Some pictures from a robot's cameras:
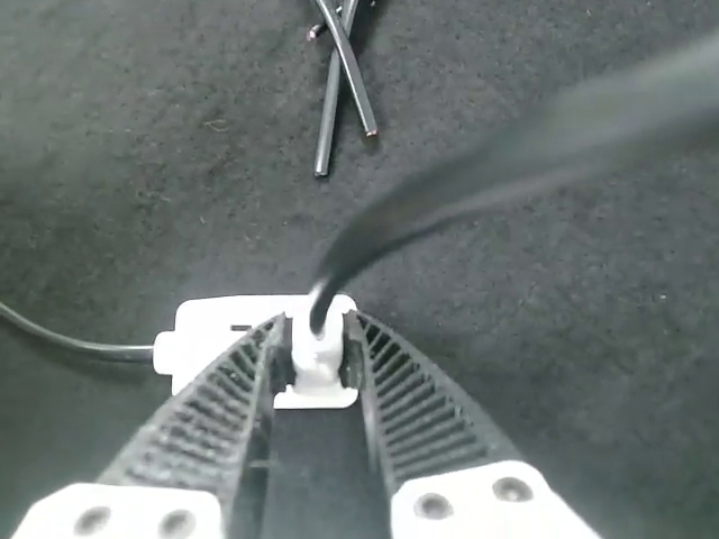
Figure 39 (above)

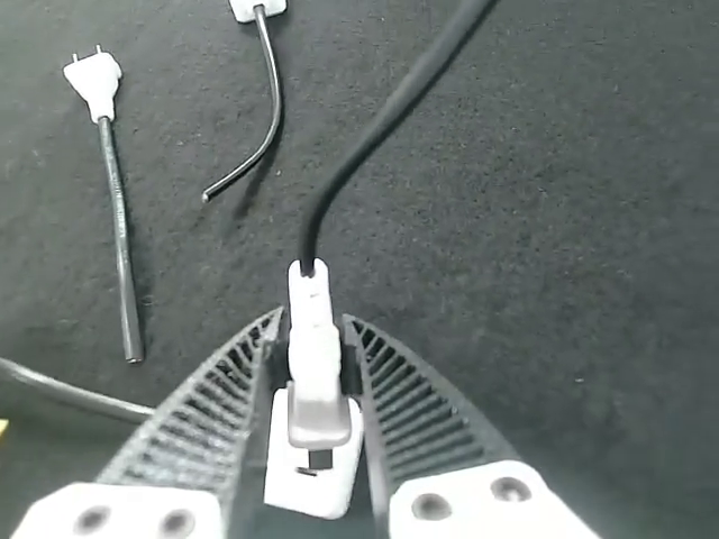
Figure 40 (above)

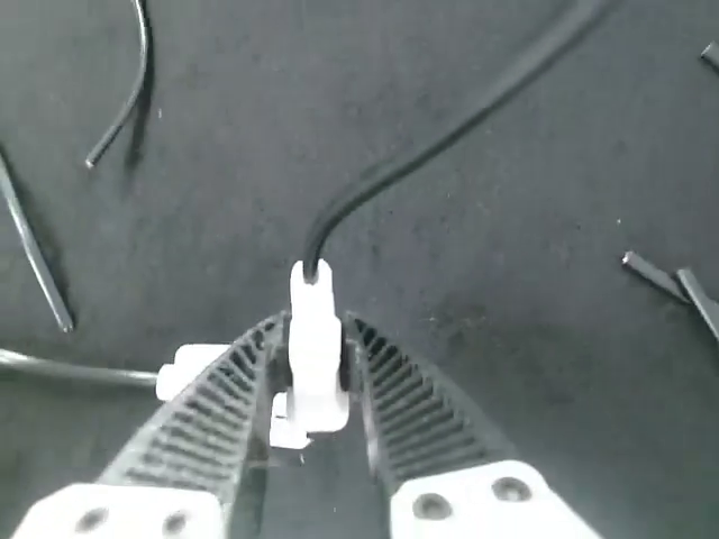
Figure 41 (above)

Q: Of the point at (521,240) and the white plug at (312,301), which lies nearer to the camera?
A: The white plug at (312,301)
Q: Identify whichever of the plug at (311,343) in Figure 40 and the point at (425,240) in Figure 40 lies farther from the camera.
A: The point at (425,240) in Figure 40
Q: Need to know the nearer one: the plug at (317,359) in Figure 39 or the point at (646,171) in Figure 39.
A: The plug at (317,359) in Figure 39
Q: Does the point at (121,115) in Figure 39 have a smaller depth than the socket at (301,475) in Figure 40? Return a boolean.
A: False
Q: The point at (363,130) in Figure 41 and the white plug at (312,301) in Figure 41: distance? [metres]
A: ~0.093 m
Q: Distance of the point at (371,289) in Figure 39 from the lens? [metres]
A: ~0.157 m
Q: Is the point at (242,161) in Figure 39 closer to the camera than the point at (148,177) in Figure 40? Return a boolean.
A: True
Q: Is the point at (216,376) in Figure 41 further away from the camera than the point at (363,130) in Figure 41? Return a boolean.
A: False
